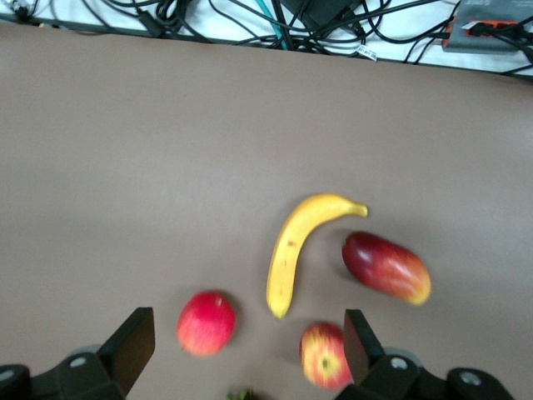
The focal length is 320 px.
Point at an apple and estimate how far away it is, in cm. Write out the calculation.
Location: (206, 322)
Edge pixels: (181, 311), (230, 336)
Size in pixels = √((230 - 181)² + (336 - 311)²) = 55 px
Actual size ≈ 7.2 cm
Distance = focal length × actual size / size in pixels = 320 × 7.2 / 55 = 41.9 cm
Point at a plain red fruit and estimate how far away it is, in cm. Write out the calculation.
Location: (386, 267)
Edge pixels: (342, 247), (430, 287)
Size in pixels = √((430 - 342)² + (287 - 247)²) = 97 px
Actual size ≈ 11.8 cm
Distance = focal length × actual size / size in pixels = 320 × 11.8 / 97 = 38.9 cm
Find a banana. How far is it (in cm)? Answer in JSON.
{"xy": [319, 208], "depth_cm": 42.3}
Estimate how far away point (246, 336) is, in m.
0.47
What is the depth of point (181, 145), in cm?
48.1
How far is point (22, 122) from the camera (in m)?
0.51
